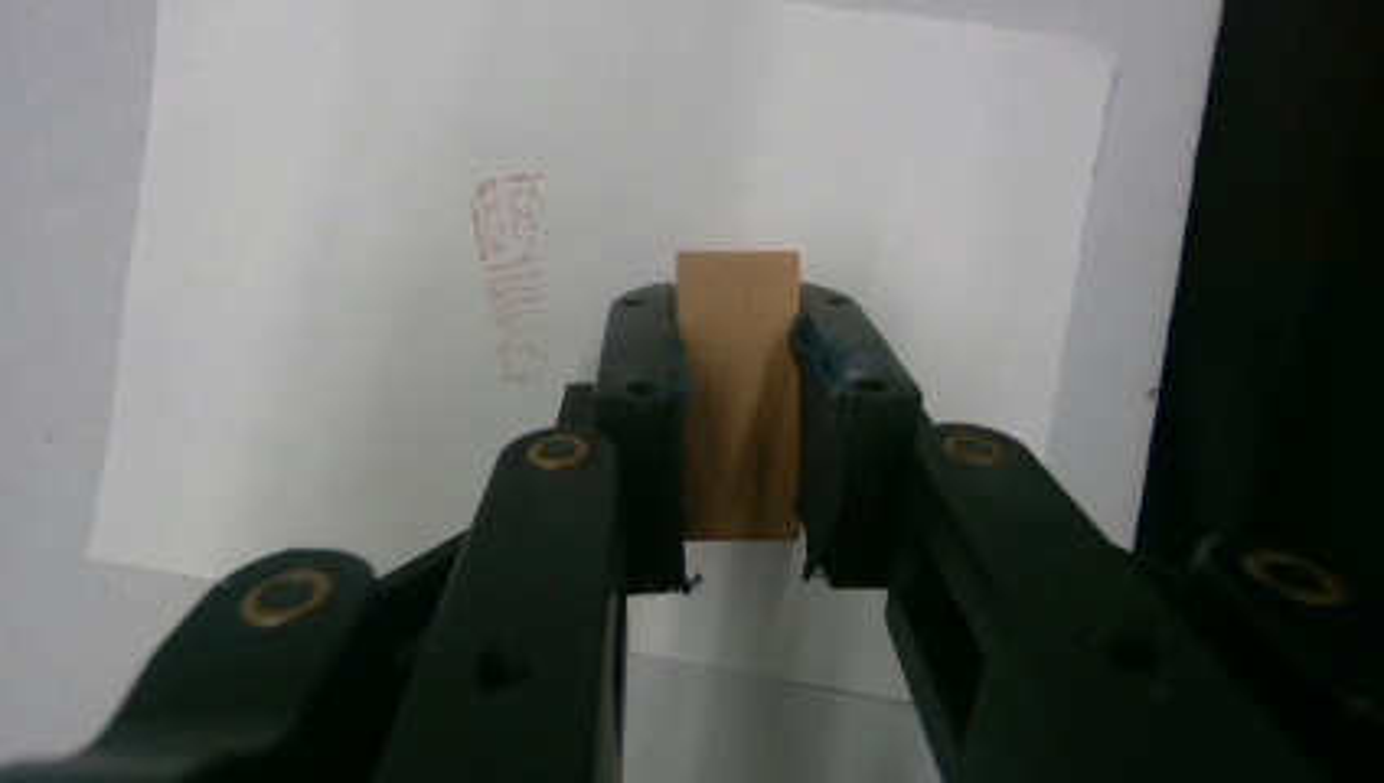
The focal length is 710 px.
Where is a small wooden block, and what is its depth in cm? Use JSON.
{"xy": [736, 285], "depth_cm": 9.2}
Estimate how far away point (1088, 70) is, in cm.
10.6
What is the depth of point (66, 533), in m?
0.11
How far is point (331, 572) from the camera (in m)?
0.06
